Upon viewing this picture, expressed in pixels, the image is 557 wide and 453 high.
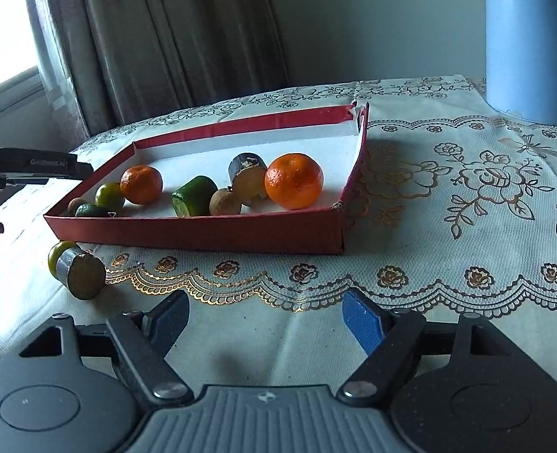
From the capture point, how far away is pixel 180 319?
11.8 cm

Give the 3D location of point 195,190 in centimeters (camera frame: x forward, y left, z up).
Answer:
(24.9, 6.6, 2.8)

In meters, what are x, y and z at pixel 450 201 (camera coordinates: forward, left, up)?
(0.215, -0.128, 0.018)

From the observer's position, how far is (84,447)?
0.036 metres

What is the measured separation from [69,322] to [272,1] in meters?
1.398

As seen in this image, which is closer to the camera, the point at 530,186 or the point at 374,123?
the point at 530,186

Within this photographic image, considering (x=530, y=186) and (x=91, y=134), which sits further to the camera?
(x=91, y=134)

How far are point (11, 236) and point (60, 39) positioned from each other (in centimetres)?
62.3

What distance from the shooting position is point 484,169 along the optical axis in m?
0.234

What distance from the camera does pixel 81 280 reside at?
201mm

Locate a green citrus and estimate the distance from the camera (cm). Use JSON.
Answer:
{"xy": [57, 254], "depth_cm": 22.3}

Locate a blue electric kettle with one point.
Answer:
(535, 35)

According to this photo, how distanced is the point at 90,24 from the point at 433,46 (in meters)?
1.061

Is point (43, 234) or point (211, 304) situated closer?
point (211, 304)

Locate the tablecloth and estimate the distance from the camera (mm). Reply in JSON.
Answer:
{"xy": [463, 211], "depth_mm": 204}

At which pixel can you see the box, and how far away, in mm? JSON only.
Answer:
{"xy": [225, 233], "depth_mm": 208}

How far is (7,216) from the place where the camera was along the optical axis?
43.8 cm

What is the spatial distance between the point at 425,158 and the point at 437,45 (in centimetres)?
86.6

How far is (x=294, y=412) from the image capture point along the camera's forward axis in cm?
5.2

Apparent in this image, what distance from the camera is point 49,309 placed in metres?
0.211

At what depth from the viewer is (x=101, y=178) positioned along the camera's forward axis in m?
0.368
